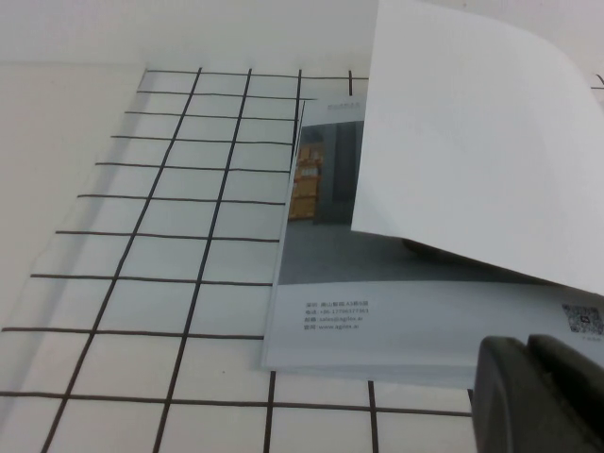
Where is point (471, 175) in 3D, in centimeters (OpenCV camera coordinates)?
(8.9, -3.0, 29.4)

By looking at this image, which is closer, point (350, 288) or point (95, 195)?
point (350, 288)

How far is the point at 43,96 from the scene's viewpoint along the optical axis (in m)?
0.504

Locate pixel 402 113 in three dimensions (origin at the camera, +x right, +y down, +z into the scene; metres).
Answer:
(0.058, -0.068, 0.320)

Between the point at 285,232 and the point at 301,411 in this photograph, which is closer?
the point at 301,411

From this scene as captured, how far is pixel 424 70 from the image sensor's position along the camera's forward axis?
1.195 ft

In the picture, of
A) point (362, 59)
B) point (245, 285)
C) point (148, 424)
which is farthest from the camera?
point (362, 59)

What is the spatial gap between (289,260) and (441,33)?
0.666 feet

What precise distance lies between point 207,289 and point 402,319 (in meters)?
0.112

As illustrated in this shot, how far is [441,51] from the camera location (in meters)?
0.389

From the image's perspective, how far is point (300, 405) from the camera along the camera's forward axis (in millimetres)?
270

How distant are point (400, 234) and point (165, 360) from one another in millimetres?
137

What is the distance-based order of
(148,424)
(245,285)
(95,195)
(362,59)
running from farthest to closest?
1. (362,59)
2. (95,195)
3. (245,285)
4. (148,424)

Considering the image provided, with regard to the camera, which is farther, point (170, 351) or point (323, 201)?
point (323, 201)

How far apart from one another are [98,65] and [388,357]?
16.57 inches

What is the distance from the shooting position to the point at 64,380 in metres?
0.282

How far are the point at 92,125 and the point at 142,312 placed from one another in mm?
216

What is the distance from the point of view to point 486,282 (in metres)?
0.311

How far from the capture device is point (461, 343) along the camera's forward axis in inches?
11.16

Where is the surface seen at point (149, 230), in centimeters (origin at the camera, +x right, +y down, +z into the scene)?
(-9.6, -0.2, 36.7)

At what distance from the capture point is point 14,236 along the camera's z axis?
362 millimetres

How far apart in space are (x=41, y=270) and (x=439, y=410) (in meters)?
0.237

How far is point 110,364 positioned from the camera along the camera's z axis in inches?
11.38
